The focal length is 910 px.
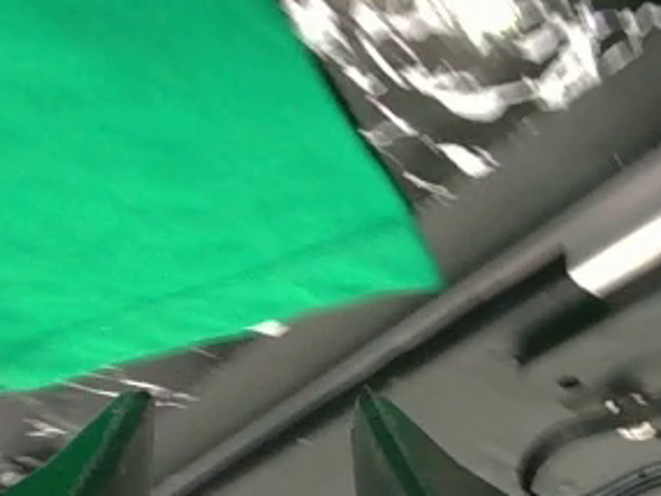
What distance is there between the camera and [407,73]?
19.4 cm

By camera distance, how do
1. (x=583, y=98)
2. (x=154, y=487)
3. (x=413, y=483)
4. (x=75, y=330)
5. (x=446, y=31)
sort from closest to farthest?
(x=413, y=483) < (x=446, y=31) < (x=583, y=98) < (x=75, y=330) < (x=154, y=487)

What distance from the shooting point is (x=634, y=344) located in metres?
0.240

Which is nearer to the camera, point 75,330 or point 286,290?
point 286,290

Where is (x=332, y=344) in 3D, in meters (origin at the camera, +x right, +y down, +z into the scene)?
(0.000, 0.031, 0.286)

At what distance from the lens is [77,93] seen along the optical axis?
0.660ft

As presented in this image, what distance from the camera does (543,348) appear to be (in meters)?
0.251

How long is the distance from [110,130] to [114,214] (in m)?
0.028

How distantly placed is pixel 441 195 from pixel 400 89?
33 millimetres

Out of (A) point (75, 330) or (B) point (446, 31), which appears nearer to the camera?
(B) point (446, 31)

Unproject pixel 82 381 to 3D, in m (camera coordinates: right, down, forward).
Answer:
(-0.083, 0.044, 0.295)

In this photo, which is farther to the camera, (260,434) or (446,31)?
(260,434)

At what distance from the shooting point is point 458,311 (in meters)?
0.271

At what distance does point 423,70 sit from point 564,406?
12.0 cm

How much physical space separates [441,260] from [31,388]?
13.8 cm

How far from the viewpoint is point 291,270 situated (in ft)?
0.785

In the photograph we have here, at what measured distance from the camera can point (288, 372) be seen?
0.294 m

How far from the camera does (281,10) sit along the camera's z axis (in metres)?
0.184

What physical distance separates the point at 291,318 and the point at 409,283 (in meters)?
0.047

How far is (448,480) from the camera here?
0.106 metres

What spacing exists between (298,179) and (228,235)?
2.8cm

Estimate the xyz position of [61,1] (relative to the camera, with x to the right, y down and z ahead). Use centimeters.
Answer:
(-5.5, -5.0, 18.3)

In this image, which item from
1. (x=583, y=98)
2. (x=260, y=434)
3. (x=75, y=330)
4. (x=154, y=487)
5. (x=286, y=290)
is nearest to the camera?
(x=583, y=98)
